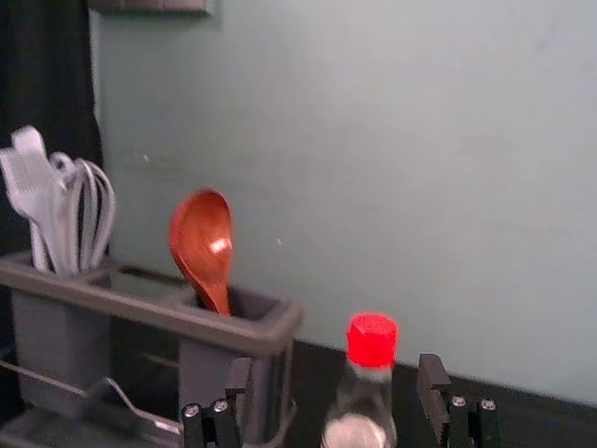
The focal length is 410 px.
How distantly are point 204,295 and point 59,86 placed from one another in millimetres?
777

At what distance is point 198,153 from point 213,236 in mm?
606

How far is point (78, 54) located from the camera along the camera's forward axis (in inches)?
33.58

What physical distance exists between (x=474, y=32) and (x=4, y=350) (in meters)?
0.816

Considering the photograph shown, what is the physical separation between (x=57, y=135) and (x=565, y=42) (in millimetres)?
968

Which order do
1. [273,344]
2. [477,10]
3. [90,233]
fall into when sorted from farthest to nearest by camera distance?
[477,10] → [90,233] → [273,344]

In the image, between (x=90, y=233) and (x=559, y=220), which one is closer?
(x=90, y=233)

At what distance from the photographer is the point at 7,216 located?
84.4 cm

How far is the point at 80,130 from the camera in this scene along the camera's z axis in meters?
0.885

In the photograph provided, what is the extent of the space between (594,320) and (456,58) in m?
0.530

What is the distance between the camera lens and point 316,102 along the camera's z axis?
78.2 centimetres

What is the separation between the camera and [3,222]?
0.842 meters

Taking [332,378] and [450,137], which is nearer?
[332,378]

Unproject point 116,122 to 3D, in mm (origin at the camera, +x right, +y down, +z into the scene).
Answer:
(-404, -225, 918)

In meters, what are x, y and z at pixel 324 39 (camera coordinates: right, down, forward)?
(0.047, -0.341, 0.753)

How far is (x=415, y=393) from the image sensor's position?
1.535 ft

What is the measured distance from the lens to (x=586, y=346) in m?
0.741

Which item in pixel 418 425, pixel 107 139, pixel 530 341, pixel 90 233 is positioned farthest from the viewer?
pixel 107 139

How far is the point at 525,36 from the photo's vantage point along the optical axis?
659mm

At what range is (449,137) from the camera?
72.7cm

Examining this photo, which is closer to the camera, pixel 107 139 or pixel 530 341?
pixel 530 341

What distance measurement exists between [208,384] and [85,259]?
142 mm

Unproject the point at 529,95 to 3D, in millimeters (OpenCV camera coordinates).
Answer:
(388, -216, 676)
